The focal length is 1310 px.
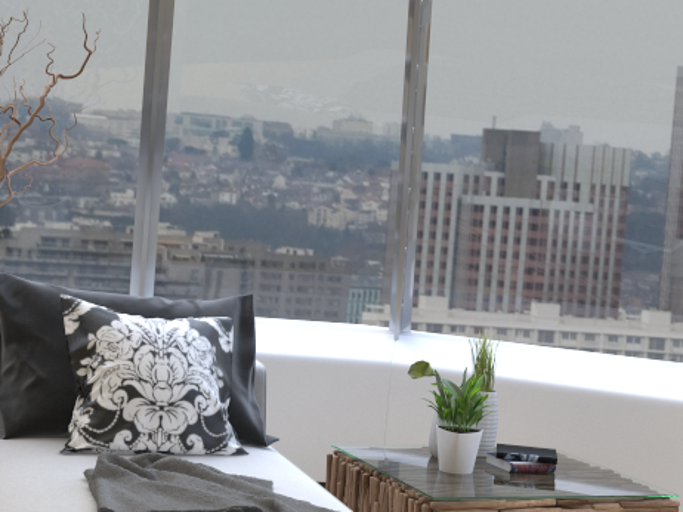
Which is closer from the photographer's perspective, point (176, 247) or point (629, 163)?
point (629, 163)

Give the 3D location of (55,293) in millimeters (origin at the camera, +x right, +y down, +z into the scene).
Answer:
(-1036, 137, 4722)

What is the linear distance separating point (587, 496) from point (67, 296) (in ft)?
6.27

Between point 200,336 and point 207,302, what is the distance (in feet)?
1.24

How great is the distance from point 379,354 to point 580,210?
3.74 feet

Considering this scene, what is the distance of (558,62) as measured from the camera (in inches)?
232

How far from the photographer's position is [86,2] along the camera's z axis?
595cm

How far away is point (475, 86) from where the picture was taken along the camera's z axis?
6.09 meters

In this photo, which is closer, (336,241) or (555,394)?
(555,394)

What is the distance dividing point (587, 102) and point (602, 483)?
1.92 m

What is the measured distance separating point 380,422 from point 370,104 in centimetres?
150

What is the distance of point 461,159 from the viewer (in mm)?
6227

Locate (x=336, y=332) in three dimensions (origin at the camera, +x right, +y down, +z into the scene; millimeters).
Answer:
(-26, 369, 6352)

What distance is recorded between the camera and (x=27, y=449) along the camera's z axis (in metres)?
4.30

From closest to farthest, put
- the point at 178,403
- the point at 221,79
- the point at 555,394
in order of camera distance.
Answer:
1. the point at 178,403
2. the point at 555,394
3. the point at 221,79

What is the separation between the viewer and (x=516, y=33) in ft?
19.5

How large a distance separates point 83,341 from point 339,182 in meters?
2.18

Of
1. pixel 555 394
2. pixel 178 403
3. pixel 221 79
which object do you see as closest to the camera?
pixel 178 403

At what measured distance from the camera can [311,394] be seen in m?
6.05

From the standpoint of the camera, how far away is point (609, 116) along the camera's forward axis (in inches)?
231

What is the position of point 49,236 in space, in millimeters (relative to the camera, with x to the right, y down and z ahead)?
(-1413, -96, 6308)

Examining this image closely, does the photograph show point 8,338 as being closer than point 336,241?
Yes

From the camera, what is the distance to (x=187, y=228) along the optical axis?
636 cm
